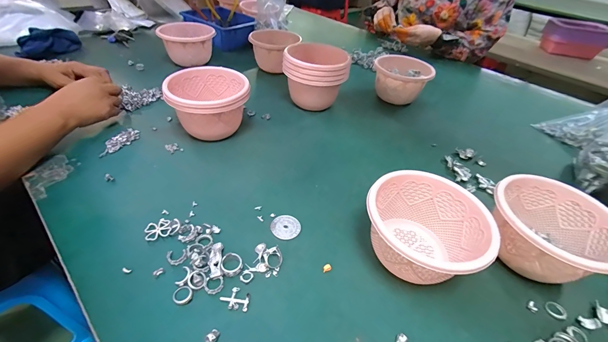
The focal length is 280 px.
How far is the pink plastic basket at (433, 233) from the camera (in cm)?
37.2
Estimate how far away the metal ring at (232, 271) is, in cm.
35.3
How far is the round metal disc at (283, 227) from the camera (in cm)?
41.4
